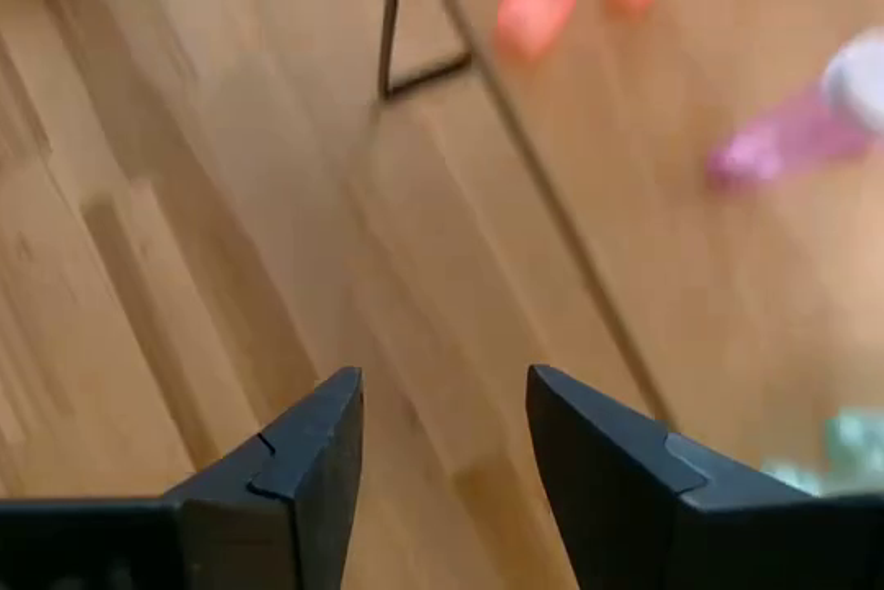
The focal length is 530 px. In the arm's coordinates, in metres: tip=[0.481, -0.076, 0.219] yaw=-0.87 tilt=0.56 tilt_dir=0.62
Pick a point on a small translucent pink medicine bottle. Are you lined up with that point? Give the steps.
Small translucent pink medicine bottle: at (856, 108)
Where the gripper would land: (402, 397)
Offset right in the image: about 0.115 m
Offset up in the image: about 0.076 m
Image right, in the arm's axes = (cos(yaw), sin(yaw)) = (cos(-0.87), sin(-0.87)) = (0.645, -0.764)
Image up, in the arm's axes = (-sin(yaw), cos(yaw)) = (0.764, 0.645)
Move = offset right * image right + offset up * image up = 0.115 * (0.645, -0.764) + 0.076 * (0.764, 0.645) = (0.132, -0.039) m
Goal = tip + move = (0.481, -0.076) + (0.132, -0.039) = (0.613, -0.115) m
Distance to move = sqrt(0.132^2 + (-0.039)^2) = 0.138 m
Lined up (within 0.02 m)? 0.138 >= 0.02, so no
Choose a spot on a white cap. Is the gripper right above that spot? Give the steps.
White cap: at (871, 72)
Where the gripper would land: (402, 397)
Offset right in the image: about 0.120 m
Offset up in the image: about 0.086 m
Image right, in the arm's axes = (cos(yaw), sin(yaw)) = (cos(-0.87), sin(-0.87)) = (0.645, -0.764)
Image up, in the arm's axes = (-sin(yaw), cos(yaw)) = (0.764, 0.645)
Move = offset right * image right + offset up * image up = 0.120 * (0.645, -0.764) + 0.086 * (0.764, 0.645) = (0.143, -0.036) m
Goal = tip + move = (0.481, -0.076) + (0.143, -0.036) = (0.624, -0.112) m
Distance to move = sqrt(0.143^2 + (-0.036)^2) = 0.147 m
Lined up (within 0.02 m)? 0.147 >= 0.02, so no
